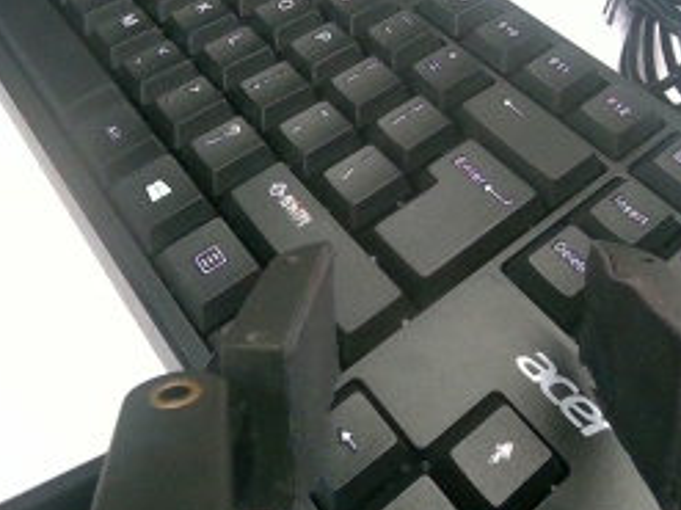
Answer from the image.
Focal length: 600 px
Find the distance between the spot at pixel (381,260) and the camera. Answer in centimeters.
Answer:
Depth: 12.8 centimeters.
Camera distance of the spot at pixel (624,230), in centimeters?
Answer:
That's 12.0 centimeters.
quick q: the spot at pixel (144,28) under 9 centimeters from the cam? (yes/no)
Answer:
No
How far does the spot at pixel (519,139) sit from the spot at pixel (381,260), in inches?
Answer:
That's roughly 1.7 inches.
